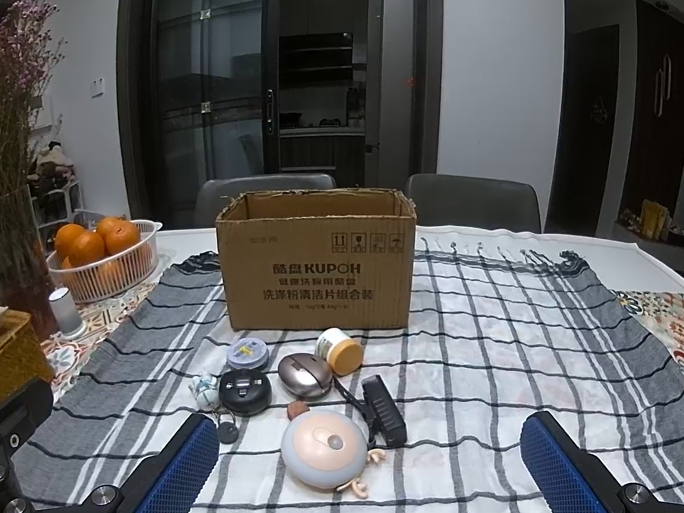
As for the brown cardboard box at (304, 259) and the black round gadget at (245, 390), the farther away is the brown cardboard box.
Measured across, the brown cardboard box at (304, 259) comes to 23 cm.
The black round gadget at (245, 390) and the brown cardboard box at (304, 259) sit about 16 cm from each other.
